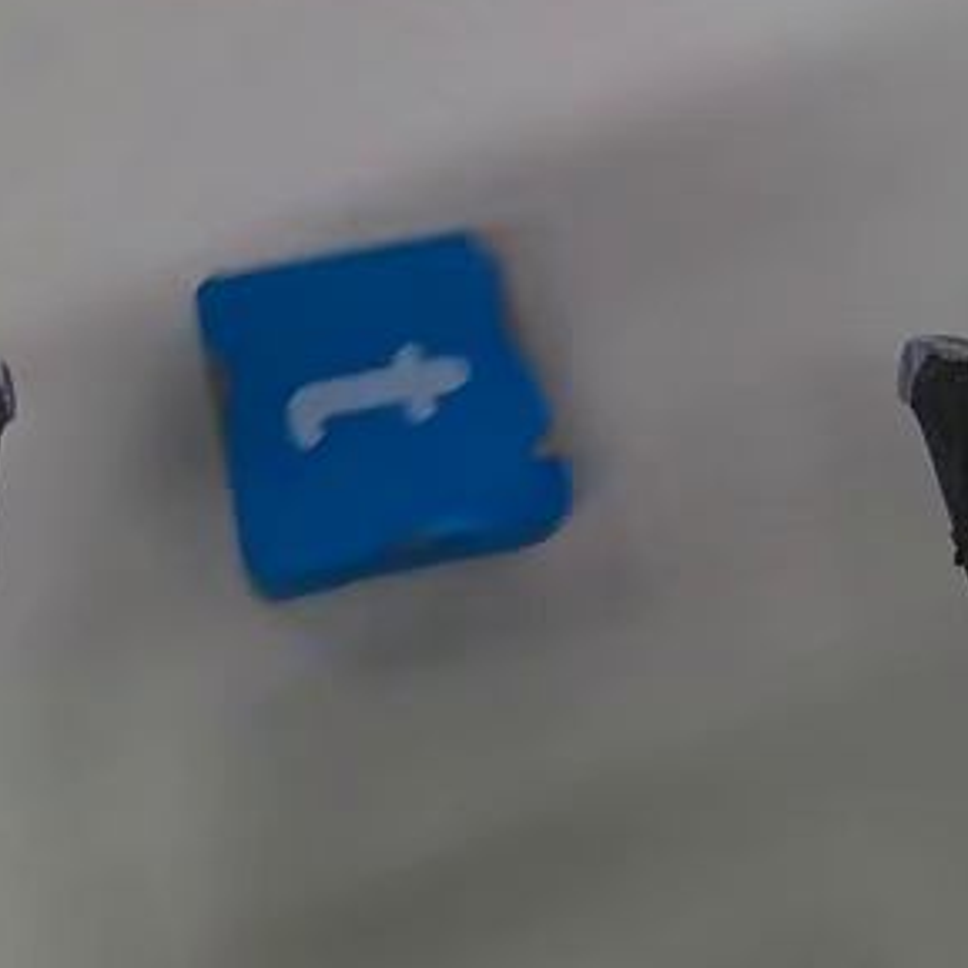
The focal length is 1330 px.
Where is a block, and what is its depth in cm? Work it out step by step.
Position in the image: (380, 417)
Edges: (350, 251), (418, 569)
Apparent size = sqrt((418 - 350)^2 + (569 - 251)^2) = 325 px
Physical size: about 3.1 cm
Distance from the camera = focal length * physical size / apparent size = 1330 * 3.1 / 325 = 12.7 cm
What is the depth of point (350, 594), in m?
0.119
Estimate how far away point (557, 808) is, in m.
0.109
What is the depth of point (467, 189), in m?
0.139
